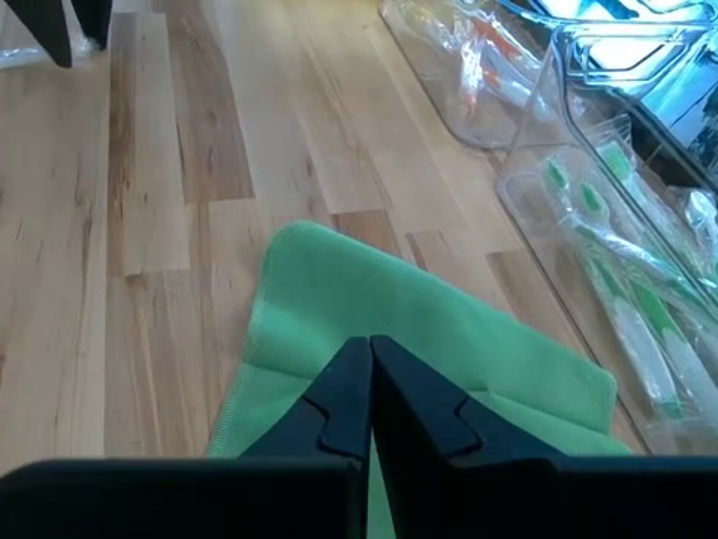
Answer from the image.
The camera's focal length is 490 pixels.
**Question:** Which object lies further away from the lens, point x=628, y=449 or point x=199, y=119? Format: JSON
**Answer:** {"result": "point x=199, y=119"}

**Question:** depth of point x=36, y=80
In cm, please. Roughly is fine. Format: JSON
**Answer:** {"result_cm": 33}

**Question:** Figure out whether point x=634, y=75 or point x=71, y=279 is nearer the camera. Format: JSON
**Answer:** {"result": "point x=71, y=279"}

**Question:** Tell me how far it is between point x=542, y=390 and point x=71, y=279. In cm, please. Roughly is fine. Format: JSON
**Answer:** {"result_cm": 24}

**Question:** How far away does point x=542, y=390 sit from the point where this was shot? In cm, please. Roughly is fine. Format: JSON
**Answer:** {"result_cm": 24}

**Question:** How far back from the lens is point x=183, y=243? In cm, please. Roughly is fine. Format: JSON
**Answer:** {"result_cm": 27}

